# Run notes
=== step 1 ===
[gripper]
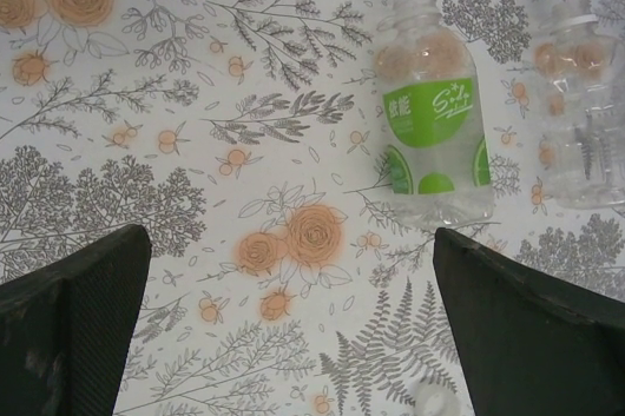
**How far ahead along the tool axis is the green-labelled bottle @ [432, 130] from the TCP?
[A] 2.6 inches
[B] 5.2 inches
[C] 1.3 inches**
[B]

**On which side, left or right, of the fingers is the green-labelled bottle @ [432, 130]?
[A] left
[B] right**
[B]

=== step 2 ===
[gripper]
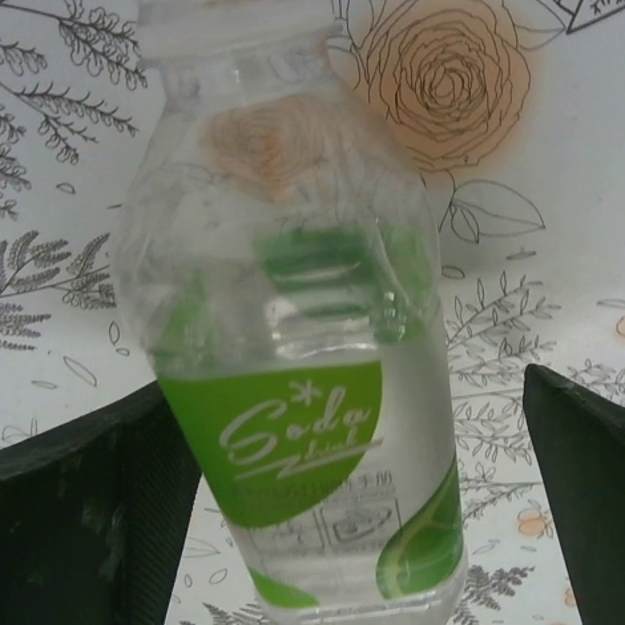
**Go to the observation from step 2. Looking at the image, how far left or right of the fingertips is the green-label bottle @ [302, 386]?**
Left 0.4 inches.

